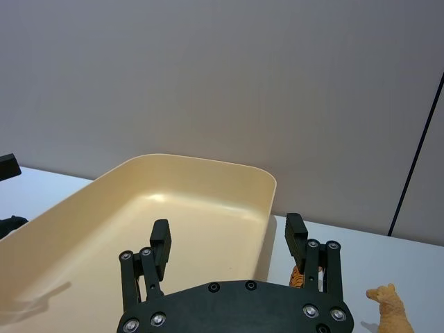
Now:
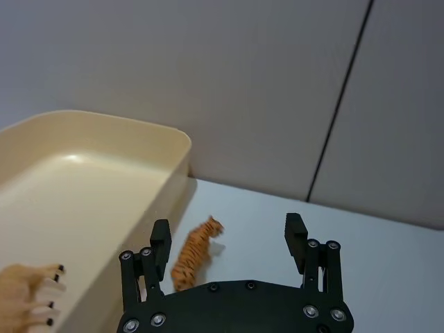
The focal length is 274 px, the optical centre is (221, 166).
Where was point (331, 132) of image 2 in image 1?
[417, 166]
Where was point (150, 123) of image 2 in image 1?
[232, 164]
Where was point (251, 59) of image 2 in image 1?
[337, 102]
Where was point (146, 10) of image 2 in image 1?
[238, 65]
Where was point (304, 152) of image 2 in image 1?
[389, 187]
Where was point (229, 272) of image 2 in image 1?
hidden
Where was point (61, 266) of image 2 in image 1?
hidden
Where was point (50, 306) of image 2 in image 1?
out of view
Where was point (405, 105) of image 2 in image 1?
out of view
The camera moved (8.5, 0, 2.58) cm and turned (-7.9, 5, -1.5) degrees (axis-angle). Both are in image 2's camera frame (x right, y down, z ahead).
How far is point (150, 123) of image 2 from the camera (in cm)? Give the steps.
In image 1: (232, 164)
Lens distortion: small
Without the rotation = (232, 164) rotated by (7.9, -5, 1.5) degrees = (209, 126)
Parallax in x = 209 - 150 = 59 px
Pixels from centre = 209 - 221 = -12 px
Depth = (focal length · move right - pixels from centre · move ahead) / parallax = (274 · 8.5 - (-12) · 2.58) / 59 = (2329 - (-30.96)) / 59 = 2359.96 / 59 = 40.0 cm
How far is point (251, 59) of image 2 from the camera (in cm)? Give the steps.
In image 1: (337, 102)
Lens distortion: small
Without the rotation = (337, 102) rotated by (7.9, -5, 1.5) degrees = (316, 66)
Parallax in x = 316 - 251 = 65 px
Pixels from centre = 316 - 221 = 95 px
Depth = (focal length · move right - pixels from centre · move ahead) / parallax = (274 · 8.5 - 95 · 2.58) / 65 = (2329 - 245.1) / 65 = 2083.9 / 65 = 32.1 cm
